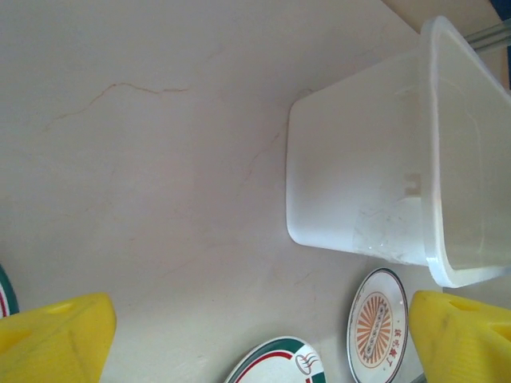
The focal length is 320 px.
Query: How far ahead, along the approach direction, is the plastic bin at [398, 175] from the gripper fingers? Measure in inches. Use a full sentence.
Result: The approach depth from the fingertips to the plastic bin at [398, 175] is about 6.7 inches.
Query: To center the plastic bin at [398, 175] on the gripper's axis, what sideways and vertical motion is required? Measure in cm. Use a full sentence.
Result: It's 11.5 centimetres to the right and 2.9 centimetres down in the gripper's frame.
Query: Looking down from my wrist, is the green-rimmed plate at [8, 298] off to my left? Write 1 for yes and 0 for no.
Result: 1
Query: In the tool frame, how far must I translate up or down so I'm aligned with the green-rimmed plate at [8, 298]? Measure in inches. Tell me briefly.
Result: It's 2.9 inches down.
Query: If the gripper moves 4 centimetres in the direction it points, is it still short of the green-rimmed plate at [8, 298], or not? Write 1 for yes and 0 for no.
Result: 1
